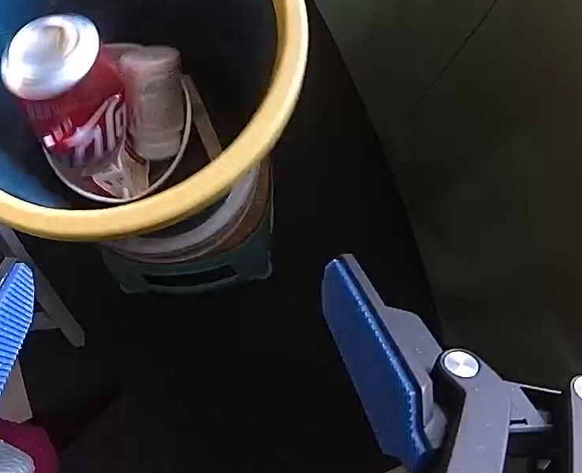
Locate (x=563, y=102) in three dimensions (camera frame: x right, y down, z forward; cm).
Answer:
(24.6, -10.0, 37.1)

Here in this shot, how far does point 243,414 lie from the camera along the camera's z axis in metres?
0.86

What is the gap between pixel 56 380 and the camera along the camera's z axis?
818mm

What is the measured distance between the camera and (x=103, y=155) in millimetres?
352

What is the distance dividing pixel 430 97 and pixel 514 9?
240 mm

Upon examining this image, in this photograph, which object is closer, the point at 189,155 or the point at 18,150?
the point at 18,150

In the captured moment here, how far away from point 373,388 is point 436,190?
2.125ft

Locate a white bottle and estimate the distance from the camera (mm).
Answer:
(155, 99), 352 mm

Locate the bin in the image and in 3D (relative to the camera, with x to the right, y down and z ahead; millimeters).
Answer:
(247, 154), at (-20, -38, 226)

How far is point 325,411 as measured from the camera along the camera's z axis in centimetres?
87.3

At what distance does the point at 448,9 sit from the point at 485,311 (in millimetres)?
402

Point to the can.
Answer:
(68, 87)

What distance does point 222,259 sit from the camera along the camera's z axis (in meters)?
0.61

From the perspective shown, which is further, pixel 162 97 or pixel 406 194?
pixel 406 194

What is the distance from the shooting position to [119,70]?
34.1cm

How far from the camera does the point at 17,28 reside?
0.29 metres

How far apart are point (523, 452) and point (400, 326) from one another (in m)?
0.04

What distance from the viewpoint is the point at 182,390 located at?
848 mm

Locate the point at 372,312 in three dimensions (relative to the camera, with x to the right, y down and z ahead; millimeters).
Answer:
(17, 16, 98)

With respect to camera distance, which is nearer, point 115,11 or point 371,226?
point 115,11
